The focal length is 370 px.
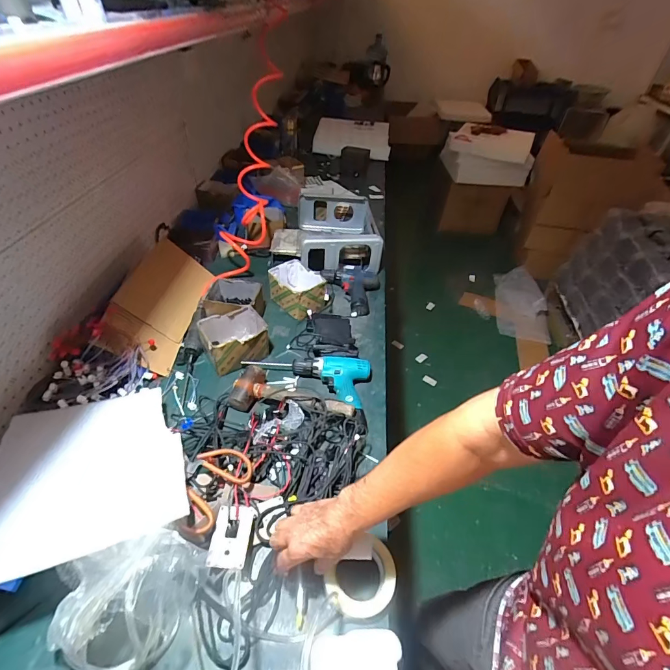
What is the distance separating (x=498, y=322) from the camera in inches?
88.41

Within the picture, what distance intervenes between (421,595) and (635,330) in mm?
1340

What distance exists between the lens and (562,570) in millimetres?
263

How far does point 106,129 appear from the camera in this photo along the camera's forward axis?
0.873 metres

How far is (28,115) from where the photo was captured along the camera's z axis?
67.8 centimetres

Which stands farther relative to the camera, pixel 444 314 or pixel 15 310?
pixel 444 314

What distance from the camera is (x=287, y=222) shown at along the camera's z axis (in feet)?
4.826

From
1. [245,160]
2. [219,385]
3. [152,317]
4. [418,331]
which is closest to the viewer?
[219,385]

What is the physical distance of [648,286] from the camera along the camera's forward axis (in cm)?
176.2

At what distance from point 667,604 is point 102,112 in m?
1.158

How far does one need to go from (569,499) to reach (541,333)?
2290mm

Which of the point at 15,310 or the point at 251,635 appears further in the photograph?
the point at 15,310

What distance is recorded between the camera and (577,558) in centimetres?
24.6

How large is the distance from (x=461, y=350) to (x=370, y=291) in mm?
1117

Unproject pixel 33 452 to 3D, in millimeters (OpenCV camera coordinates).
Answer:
(-510, 198, 620)

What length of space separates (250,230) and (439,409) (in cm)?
114.5

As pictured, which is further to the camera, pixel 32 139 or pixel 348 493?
pixel 32 139

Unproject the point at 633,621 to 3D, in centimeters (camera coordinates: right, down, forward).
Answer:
(16.0, 15.4, 19.7)

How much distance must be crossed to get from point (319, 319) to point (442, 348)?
125.3 centimetres

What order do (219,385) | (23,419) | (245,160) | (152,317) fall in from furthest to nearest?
(245,160), (152,317), (219,385), (23,419)

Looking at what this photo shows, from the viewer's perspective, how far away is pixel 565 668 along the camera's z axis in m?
0.268

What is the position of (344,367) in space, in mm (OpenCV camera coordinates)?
(22, 77, 875)

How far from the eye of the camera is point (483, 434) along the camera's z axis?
0.378 meters
